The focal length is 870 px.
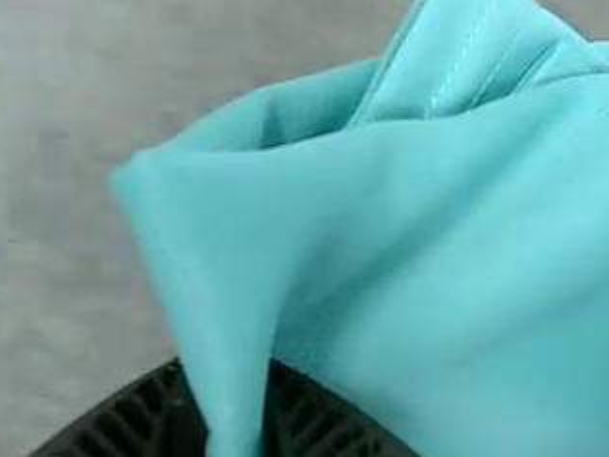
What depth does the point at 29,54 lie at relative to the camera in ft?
0.982

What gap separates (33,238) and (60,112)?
0.046 metres

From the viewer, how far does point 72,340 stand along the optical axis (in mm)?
274

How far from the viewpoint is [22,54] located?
0.298 metres

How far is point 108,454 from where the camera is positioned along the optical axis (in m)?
0.107

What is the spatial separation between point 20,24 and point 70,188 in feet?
0.206

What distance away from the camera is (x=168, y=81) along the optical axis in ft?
1.022

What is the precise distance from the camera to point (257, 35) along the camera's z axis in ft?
1.078

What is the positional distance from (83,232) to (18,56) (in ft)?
0.219

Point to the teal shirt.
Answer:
(536, 342)

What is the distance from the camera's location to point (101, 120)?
0.981 ft

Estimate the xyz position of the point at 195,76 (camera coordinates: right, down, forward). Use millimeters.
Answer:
(-39, -55, 316)

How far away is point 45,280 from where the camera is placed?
0.908 ft

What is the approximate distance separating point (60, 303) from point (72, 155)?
51 mm

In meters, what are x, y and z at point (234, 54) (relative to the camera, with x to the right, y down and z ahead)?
(-0.026, -0.064, 0.323)
